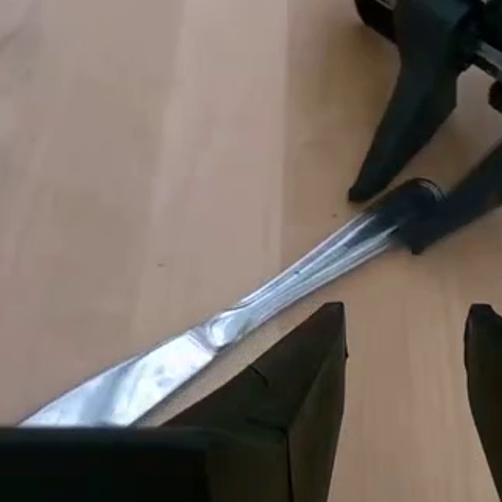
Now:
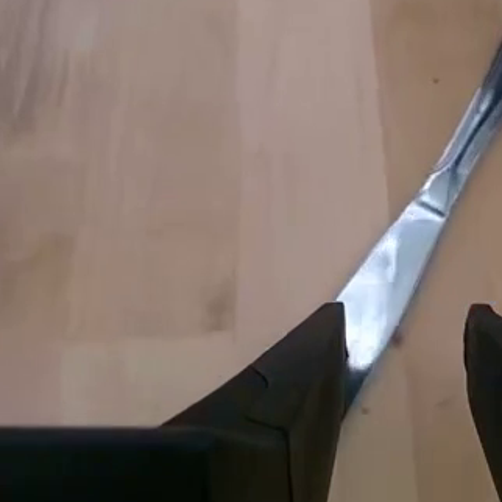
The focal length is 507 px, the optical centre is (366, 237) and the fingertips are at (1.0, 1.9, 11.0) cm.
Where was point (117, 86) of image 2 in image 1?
[25, 178]
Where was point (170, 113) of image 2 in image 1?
[77, 209]
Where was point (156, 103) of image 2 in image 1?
[64, 198]
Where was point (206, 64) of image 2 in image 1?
[123, 167]
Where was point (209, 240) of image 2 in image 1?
[96, 340]
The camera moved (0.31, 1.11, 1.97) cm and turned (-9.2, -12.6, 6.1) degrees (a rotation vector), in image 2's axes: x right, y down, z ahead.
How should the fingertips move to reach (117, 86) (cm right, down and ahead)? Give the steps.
In image 1: (25, 178)
Lens distortion: small
Without the rotation = (25, 178) rotated by (9.2, 12.6, -6.1) degrees = (154, 133)
Parallax in y = 133 − 86 = 47 px
Pixels from centre = 133 − 237 = -104 px
Depth = (focal length × move down − pixels from centre × move ahead) / parallax = (507 × 1.11 − (-104) × 1.97) / 47 = (562.77 − (-204.88)) / 47 = 767.65 / 47 = 16.3 cm
Right of the camera = (x − centre x) × depth / focal length = (117 − 366) × 16.3 / 507 = -8.0 cm
Down from the camera = (y − centre y) × depth / focal length = (86 − 237) × 16.3 / 507 = -4.9 cm
Offset = (right, down, depth) − fingertips = (-8.0, -4.9, 16.3) − (1.0, 1.9, 11.0) = (-9.0, -6.8, 5.3) cm
Between the fingers? no
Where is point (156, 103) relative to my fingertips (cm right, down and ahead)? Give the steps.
In image 1: (64, 198)
Lens distortion: small
Without the rotation = (64, 198) rotated by (9.2, 12.6, -6.1) degrees = (189, 147)
Parallax in y = 147 − 103 = 44 px
Pixels from centre = 147 − 237 = -90 px
Depth = (focal length × move down − pixels from centre × move ahead) / parallax = (507 × 1.11 − (-90) × 1.97) / 44 = (562.77 − (-177.3)) / 44 = 740.07 / 44 = 16.8 cm
Right of the camera = (x − centre x) × depth / focal length = (156 − 366) × 16.8 / 507 = -7.0 cm
Down from the camera = (y − centre y) × depth / focal length = (103 − 237) × 16.8 / 507 = -4.4 cm
Offset = (right, down, depth) − fingertips = (-7.0, -4.4, 16.8) − (1.0, 1.9, 11.0) = (-8.0, -6.3, 5.8) cm
Between the fingers? no
